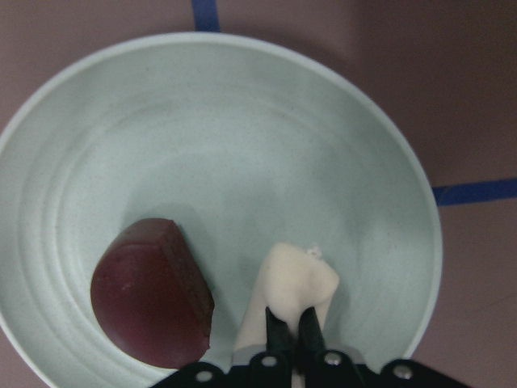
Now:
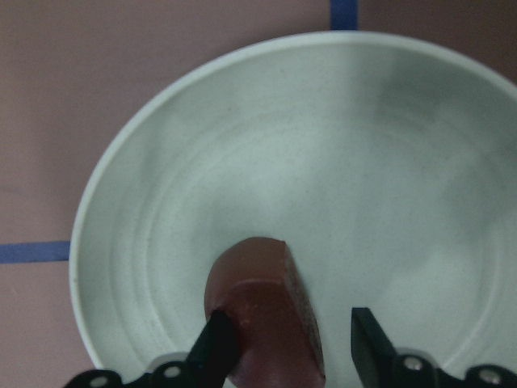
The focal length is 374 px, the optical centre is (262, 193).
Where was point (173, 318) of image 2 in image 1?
[87, 299]
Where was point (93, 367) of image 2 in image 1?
[24, 350]
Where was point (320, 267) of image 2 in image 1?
[214, 245]
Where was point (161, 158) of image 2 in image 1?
[55, 151]
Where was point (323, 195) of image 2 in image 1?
[208, 179]
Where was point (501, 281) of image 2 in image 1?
[374, 250]
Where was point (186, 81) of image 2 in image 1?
[57, 81]
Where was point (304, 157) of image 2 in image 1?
[186, 146]
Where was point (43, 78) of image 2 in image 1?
out of view
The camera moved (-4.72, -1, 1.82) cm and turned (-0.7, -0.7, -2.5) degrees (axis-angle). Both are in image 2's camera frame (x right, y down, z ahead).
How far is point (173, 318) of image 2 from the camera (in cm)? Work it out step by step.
Same point in image 1: (87, 299)
Lens distortion: small
With the camera's turn undone = (87, 299) rotated by (0.7, 0.7, 2.5) degrees = (89, 286)
Disparity in x = 89 - 173 = -84 px
Pixels from centre = 89 - 262 = -173 px
Depth = (focal length × move right - pixels from centre × move ahead) / disparity = (374 × (-4.72) - (-173) × 1.82) / (-84) = (-1765.28 - (-314.86)) / (-84) = -1450.42 / (-84) = 17.3 cm
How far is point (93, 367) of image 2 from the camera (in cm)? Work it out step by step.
Same point in image 1: (24, 350)
Lens distortion: small
With the camera's turn undone = (24, 350) rotated by (0.7, 0.7, 2.5) degrees = (25, 333)
Disparity in x = 25 - 93 = -68 px
Pixels from centre = 25 - 262 = -237 px
Depth = (focal length × move right - pixels from centre × move ahead) / disparity = (374 × (-4.72) - (-237) × 1.82) / (-68) = (-1765.28 - (-431.34)) / (-68) = -1333.94 / (-68) = 19.6 cm
